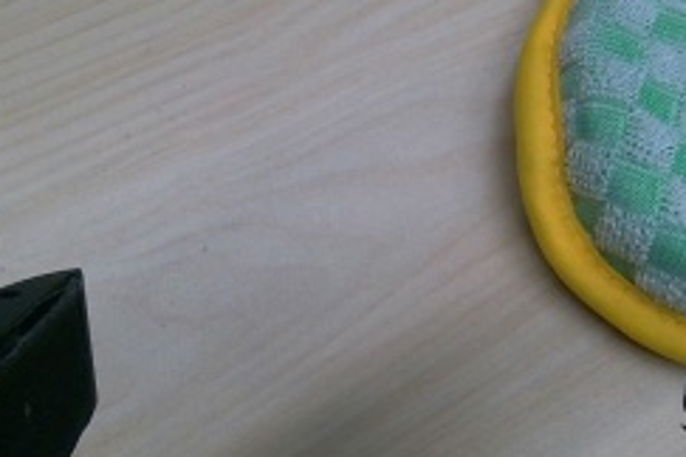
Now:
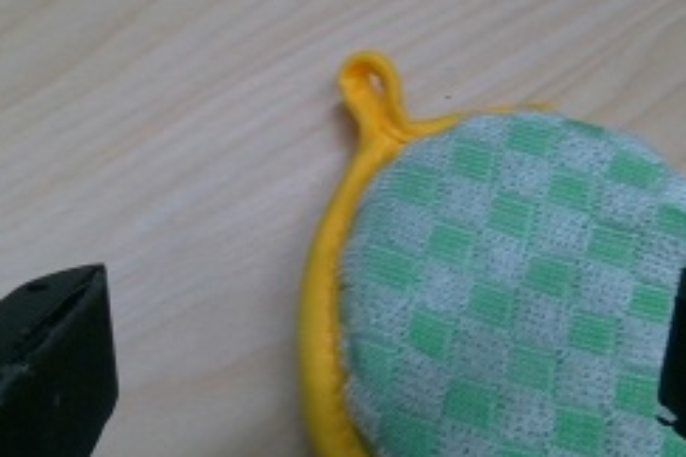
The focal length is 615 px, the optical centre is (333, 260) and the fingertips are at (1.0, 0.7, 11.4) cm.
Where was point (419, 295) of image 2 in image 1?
[646, 70]
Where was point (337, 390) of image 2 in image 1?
[558, 160]
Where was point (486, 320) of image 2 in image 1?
out of view
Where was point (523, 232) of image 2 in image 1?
out of view
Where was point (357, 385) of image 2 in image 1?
[585, 145]
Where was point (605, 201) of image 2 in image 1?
out of view
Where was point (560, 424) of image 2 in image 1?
out of view
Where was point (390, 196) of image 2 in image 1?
out of view
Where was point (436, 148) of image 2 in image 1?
out of view
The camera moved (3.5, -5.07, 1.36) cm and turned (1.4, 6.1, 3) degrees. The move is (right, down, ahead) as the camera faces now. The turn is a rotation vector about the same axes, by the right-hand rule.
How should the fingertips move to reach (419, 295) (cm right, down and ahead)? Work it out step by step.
In image 1: (646, 70)
Lens distortion: small
With the camera's turn undone = (646, 70) rotated by (-1.4, -6.1, -3) degrees = (556, 81)
Parallax in y = 81 - 295 = -214 px
Pixels from centre = 81 - 260 = -179 px
Depth = (focal length * move down - pixels from centre * move ahead) / parallax = (615 * (-5.07) - (-179) * 1.36) / (-214) = (-3118.05 - (-243.44)) / (-214) = -2874.61 / (-214) = 13.4 cm
Right of the camera = (x - centre x) * depth / focal length = (419 - 333) * 13.4 / 615 = 1.9 cm
Down from the camera = (y - centre y) * depth / focal length = (295 - 260) * 13.4 / 615 = 0.8 cm
Offset = (right, down, depth) - fingertips = (1.9, 0.8, 13.4) - (1.0, 0.7, 11.4) = (0.9, 0.1, 2.0) cm
Between the fingers? no
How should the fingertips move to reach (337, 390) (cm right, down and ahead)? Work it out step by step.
In image 1: (558, 160)
Lens distortion: small
With the camera's turn undone = (558, 160) rotated by (-1.4, -6.1, -3) degrees = (481, 169)
Parallax in y = 169 - 390 = -221 px
Pixels from centre = 169 - 260 = -91 px
Depth = (focal length * move down - pixels from centre * move ahead) / parallax = (615 * (-5.07) - (-91) * 1.36) / (-221) = (-3118.05 - (-123.76)) / (-221) = -2994.29 / (-221) = 13.5 cm
Right of the camera = (x - centre x) * depth / focal length = (337 - 333) * 13.5 / 615 = 0.1 cm
Down from the camera = (y - centre y) * depth / focal length = (390 - 260) * 13.5 / 615 = 2.9 cm
Offset = (right, down, depth) - fingertips = (0.1, 2.9, 13.5) - (1.0, 0.7, 11.4) = (-0.9, 2.2, 2.1) cm
Between the fingers? no
